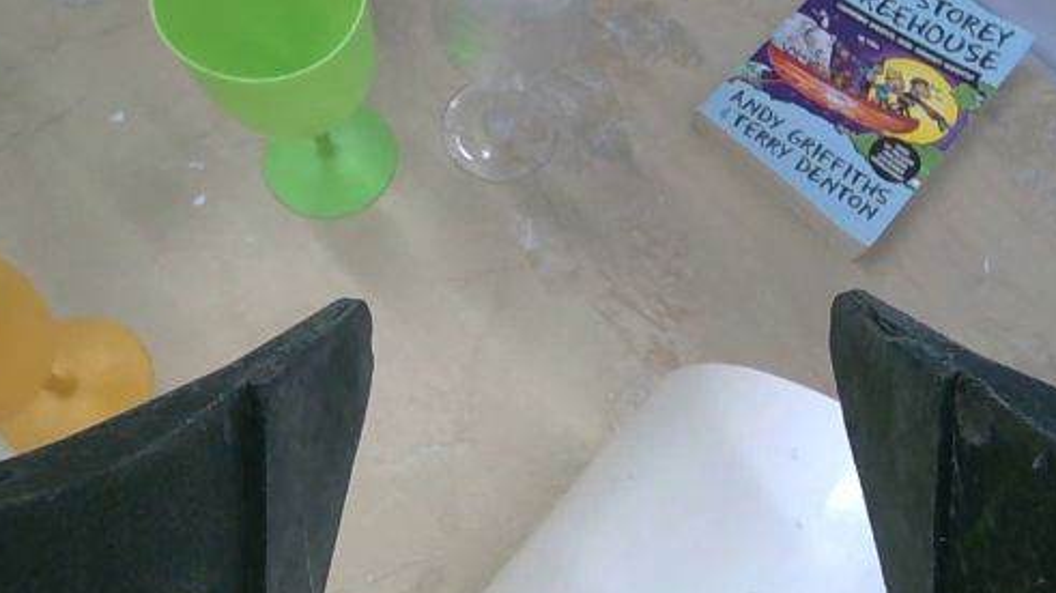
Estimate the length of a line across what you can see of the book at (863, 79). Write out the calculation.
True size ≈ 12.9 cm
Edges: (790, 17), (948, 150)
Size in pixels = √((948 - 790)² + (150 - 17)²) = 207 px
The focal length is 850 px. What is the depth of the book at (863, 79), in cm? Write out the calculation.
Distance from the camera = focal length · true size / size in pixels = 850 · 12.9 / 207 = 53.0 cm
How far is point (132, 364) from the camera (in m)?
0.433
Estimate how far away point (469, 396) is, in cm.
45.3
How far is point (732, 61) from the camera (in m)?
0.546
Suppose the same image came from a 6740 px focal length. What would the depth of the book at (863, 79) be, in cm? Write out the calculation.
Distance from the camera = focal length · true size / size in pixels = 6740 · 12.9 / 207 = 420.0 cm
